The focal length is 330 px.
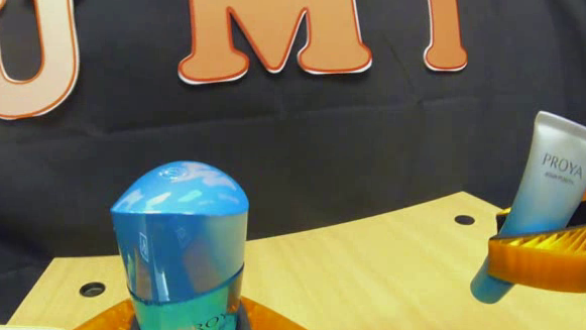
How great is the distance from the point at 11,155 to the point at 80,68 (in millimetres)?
263

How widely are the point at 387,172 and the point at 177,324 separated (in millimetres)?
710

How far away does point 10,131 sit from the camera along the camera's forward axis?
17.56 inches

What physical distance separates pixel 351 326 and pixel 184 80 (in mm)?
551

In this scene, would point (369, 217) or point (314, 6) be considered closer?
point (314, 6)

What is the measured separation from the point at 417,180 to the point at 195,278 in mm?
790

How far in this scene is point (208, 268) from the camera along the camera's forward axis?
90 mm

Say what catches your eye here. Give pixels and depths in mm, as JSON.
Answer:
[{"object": "rounded blue cap", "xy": [182, 278], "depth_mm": 87}]

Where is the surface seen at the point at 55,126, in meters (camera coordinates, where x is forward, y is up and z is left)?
(0.477, 0.083, 0.433)

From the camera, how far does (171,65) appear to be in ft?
1.661

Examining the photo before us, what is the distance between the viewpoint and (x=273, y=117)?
2.001 ft

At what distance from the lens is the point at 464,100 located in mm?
751

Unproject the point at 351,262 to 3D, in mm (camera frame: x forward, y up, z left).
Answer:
(631, -221, -130)

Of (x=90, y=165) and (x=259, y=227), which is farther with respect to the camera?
(x=259, y=227)

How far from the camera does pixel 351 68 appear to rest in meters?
0.616

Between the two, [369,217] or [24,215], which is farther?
[369,217]

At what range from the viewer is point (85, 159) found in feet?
1.710

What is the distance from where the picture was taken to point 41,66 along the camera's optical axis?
1.375ft
